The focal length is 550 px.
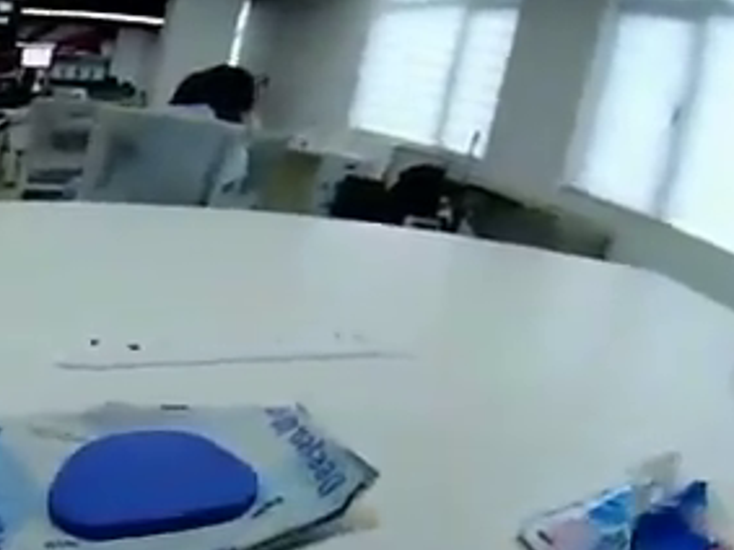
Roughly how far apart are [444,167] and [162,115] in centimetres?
153.0

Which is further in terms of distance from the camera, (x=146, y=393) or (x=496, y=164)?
(x=496, y=164)

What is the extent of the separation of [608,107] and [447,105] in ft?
4.319

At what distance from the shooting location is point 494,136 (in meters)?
3.260

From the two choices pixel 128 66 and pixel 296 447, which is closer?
pixel 296 447

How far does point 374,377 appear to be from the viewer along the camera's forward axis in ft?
1.470

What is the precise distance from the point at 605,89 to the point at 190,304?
2.749m

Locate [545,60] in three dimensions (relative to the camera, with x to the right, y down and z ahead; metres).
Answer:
(1.031, -1.279, 2.939)

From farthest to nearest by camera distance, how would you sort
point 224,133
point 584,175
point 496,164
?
1. point 496,164
2. point 584,175
3. point 224,133

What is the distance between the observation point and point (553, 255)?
1377 mm

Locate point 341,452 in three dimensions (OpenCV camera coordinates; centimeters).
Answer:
(-1.4, 9.6, 28.8)

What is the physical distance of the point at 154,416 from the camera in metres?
0.299

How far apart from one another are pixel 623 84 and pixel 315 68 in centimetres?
335.1

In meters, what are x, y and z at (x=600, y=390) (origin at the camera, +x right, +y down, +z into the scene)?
(0.250, 0.116, 0.541)

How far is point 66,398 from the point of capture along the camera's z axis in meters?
0.314

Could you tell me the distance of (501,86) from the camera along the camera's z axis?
10.564 ft

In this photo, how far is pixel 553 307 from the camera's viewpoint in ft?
2.727

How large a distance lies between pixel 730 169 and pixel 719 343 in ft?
5.103

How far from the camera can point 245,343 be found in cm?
45.7

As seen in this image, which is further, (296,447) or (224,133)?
(224,133)

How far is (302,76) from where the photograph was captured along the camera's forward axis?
210.67 inches

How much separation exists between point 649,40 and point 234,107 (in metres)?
2.078

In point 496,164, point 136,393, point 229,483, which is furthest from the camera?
point 496,164
